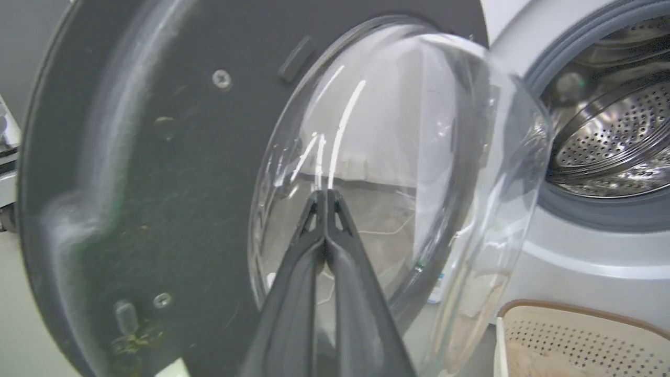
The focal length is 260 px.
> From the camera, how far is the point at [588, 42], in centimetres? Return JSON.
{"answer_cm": 30.5}
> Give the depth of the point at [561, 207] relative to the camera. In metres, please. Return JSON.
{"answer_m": 0.411}
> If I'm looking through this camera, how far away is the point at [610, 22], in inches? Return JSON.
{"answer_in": 11.2}
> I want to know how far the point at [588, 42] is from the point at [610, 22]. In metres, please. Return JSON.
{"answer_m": 0.029}
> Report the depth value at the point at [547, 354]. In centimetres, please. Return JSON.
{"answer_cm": 40.7}
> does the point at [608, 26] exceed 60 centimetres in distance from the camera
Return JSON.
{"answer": false}
